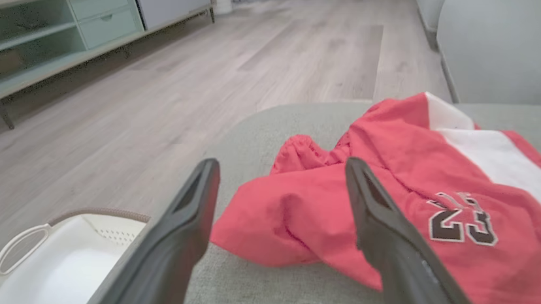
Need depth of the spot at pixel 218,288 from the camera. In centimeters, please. 22.0 centimeters
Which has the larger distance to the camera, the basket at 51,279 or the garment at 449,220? the basket
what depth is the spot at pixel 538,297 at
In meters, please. 0.164 meters
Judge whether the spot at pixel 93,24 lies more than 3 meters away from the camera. no
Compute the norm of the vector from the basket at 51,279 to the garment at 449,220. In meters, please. 0.692 meters
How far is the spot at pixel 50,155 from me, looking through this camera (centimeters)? 117.6 centimeters
